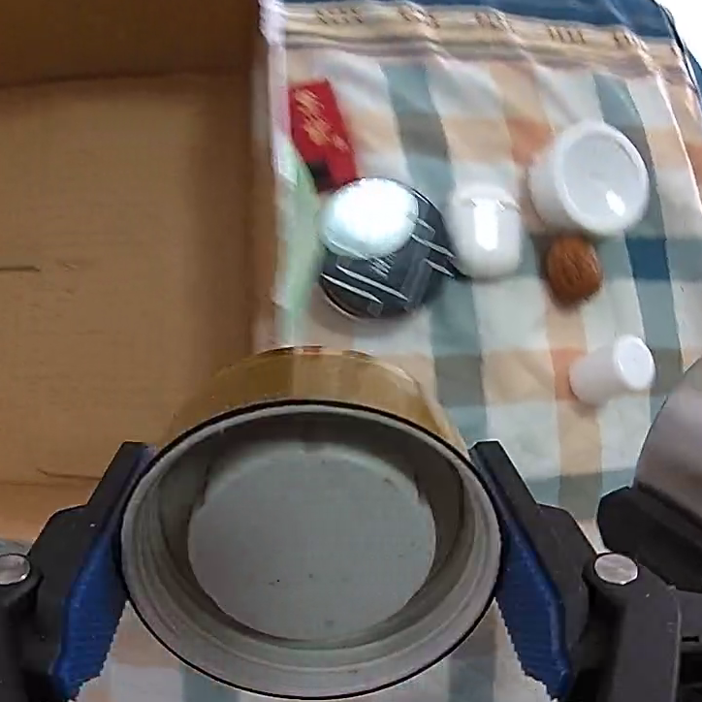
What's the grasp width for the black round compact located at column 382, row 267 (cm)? 7.0
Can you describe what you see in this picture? My gripper is holding a round, hollow container over a checked cloth, with a cardboard box on the left and several small objects, including white containers, a brown rounded item, a dark round item and a red item, on the cloth.
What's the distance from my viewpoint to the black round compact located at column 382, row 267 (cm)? 30.7
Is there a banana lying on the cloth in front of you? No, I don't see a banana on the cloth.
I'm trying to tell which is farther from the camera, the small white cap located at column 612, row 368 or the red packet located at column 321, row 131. red packet
